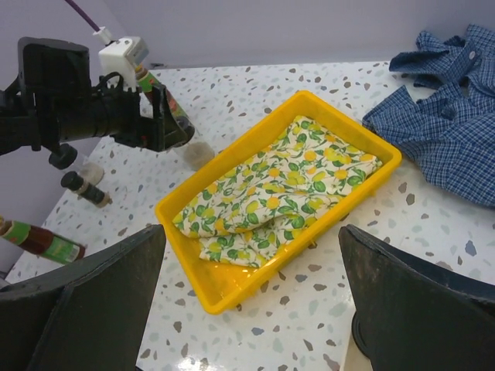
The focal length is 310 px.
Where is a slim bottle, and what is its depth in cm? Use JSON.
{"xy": [36, 239], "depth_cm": 57.6}
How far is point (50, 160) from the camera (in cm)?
70.2
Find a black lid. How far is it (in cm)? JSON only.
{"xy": [64, 158], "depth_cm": 69.7}
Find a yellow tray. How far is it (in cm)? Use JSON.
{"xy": [220, 285], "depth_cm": 50.9}
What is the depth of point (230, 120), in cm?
71.3
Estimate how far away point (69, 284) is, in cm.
7.2
